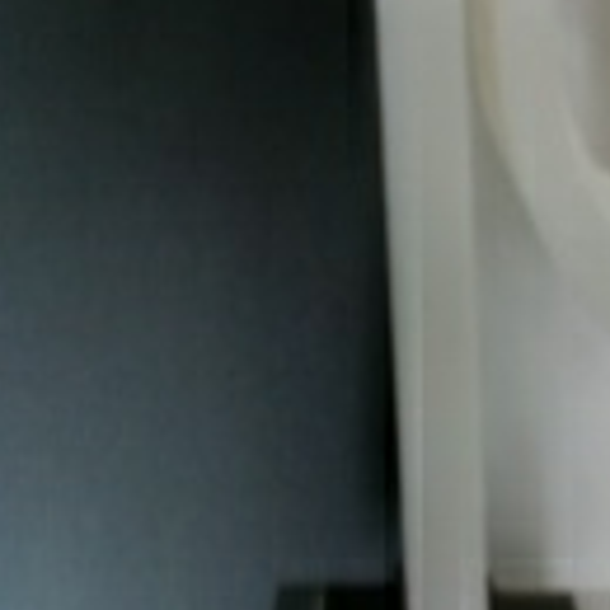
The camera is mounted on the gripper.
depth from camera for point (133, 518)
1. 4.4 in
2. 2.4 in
1.
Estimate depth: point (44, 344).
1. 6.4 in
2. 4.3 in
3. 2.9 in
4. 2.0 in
2.
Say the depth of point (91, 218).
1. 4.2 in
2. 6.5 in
1.
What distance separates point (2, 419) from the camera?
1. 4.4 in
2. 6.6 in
1.
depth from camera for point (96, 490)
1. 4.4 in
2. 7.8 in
1.
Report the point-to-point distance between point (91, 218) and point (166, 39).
0.7 in
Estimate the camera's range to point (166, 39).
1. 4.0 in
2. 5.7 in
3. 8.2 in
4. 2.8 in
1.
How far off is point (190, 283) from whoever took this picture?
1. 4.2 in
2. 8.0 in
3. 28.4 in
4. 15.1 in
1.
